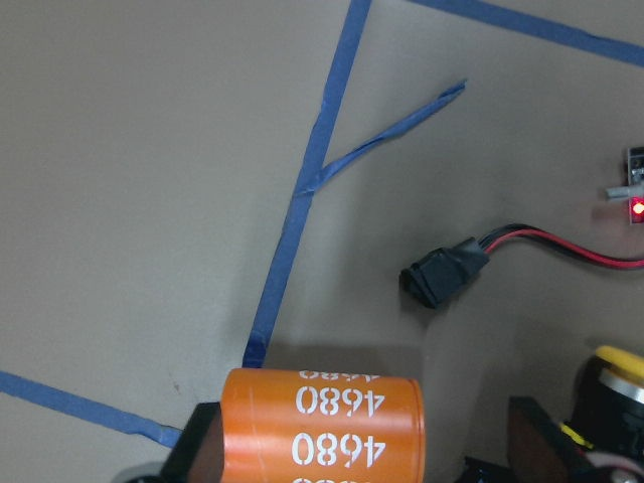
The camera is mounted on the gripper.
In the wrist camera image, the vertical offset of the orange cylinder at column 322, row 429 from the gripper's pointing line is 1.0 centimeters down.
Horizontally, the orange cylinder at column 322, row 429 is offset from the gripper to the left.
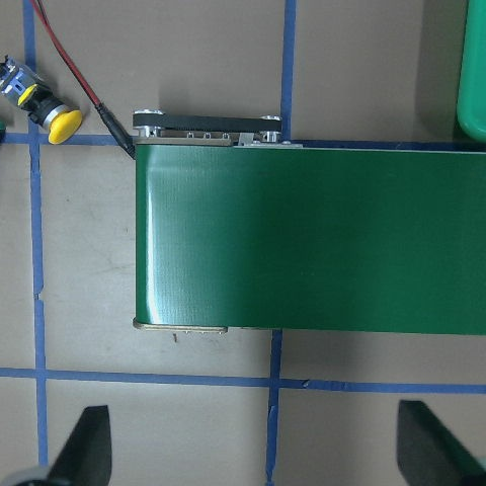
In the wrist camera image, the vertical offset of the conveyor belt from the gripper's pointing line is 3.8 centimeters up.
Horizontally, the conveyor belt is offset from the gripper to the right.
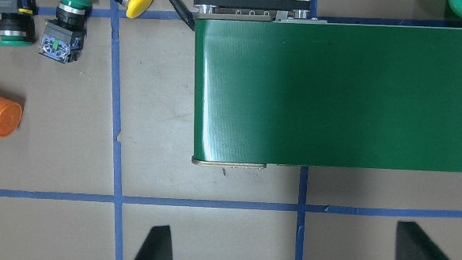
In the wrist camera image, the vertical offset of the buttons at column 64, row 27 from the gripper's pointing line is 11.0 centimeters up.
Horizontally, the buttons at column 64, row 27 is offset from the gripper to the left.
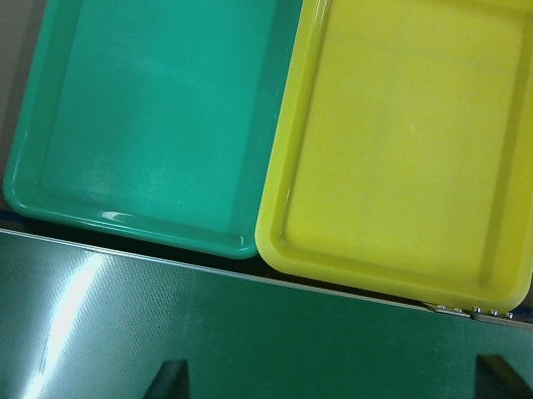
In the wrist camera image, the vertical offset of the green tray at column 151, row 97 from the gripper's pointing line is 12.3 centimeters up.
Horizontally, the yellow tray at column 413, row 138 is offset from the gripper to the right.
